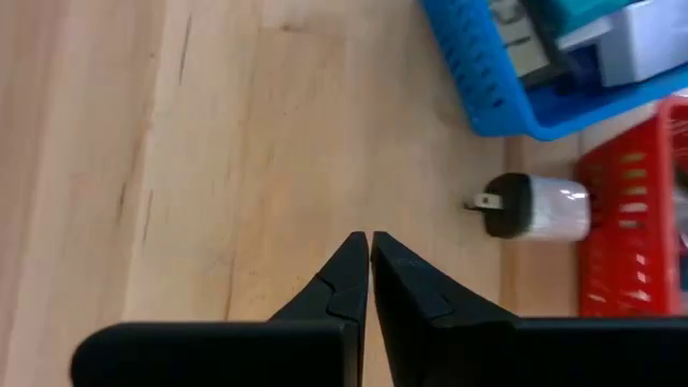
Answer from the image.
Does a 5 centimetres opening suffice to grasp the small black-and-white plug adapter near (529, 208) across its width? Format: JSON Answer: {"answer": true}
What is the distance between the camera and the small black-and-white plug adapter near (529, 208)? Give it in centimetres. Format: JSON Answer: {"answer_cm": 15.7}
